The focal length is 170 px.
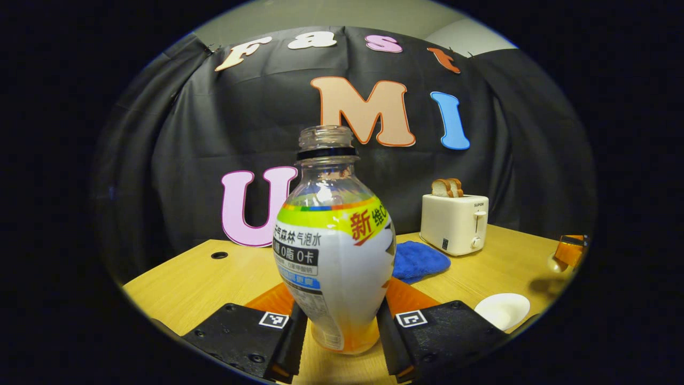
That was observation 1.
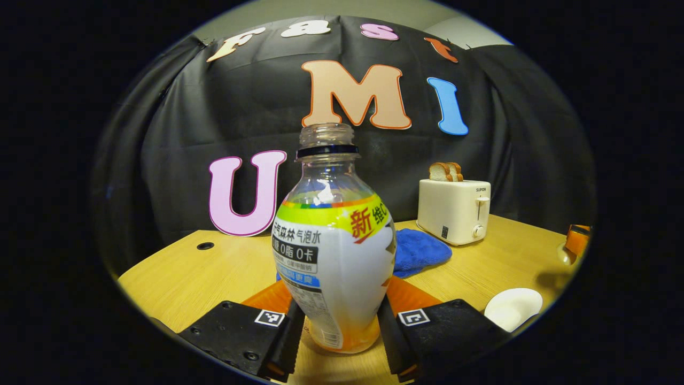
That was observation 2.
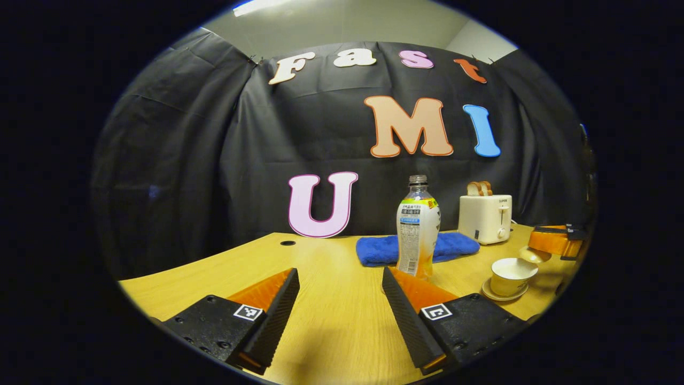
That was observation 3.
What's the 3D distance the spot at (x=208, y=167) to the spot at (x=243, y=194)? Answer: 22.6 cm
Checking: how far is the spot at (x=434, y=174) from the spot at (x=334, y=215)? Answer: 48.0 cm
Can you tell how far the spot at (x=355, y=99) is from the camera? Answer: 69.6 cm
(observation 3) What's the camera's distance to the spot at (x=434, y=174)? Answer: 67.2 cm
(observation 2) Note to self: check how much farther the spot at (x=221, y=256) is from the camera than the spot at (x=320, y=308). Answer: 23.1 cm
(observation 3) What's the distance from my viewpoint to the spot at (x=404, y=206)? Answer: 23.0 cm
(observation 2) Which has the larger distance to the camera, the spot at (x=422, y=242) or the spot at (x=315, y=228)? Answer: the spot at (x=422, y=242)
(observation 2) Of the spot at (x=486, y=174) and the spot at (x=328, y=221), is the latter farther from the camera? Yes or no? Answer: no
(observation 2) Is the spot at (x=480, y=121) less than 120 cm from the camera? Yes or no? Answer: yes
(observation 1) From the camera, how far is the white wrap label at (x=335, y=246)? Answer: 6.7 cm
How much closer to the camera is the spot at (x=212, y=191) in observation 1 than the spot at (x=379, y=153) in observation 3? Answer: 16.5 cm
